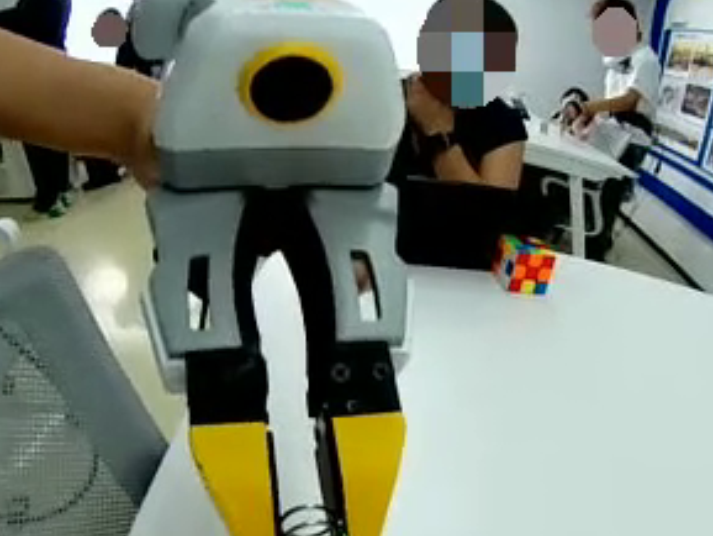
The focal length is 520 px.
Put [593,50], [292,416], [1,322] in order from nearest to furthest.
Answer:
[1,322], [292,416], [593,50]

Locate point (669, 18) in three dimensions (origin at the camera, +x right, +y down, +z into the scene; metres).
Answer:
(2.624, -2.334, 3.547)

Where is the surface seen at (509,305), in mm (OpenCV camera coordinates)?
(178, 38, 591)

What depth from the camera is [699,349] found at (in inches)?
22.66

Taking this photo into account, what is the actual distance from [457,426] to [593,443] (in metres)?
0.120

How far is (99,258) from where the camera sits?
2.436 meters

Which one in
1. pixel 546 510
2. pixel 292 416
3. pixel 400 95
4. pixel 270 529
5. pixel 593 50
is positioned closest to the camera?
pixel 270 529

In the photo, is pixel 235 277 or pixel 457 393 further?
pixel 457 393

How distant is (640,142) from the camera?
2.357m

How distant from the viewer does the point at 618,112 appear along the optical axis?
7.944 ft

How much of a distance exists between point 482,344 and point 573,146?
211.4 centimetres

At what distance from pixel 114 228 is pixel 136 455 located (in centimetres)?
281.1

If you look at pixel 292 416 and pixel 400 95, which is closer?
pixel 400 95

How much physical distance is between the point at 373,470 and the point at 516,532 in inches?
8.36

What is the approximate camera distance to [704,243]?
117.17 inches

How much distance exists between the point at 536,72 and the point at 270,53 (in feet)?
15.599

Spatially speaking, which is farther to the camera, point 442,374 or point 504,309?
point 504,309

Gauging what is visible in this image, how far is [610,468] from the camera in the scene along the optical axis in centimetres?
35.6

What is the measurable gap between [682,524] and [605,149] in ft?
8.290

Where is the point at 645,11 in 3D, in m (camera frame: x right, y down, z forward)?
(2.581, -2.537, 3.864)

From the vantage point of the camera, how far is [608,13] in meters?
2.315

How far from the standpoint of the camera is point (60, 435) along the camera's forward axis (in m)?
0.268

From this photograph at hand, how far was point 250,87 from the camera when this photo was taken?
0.136 m
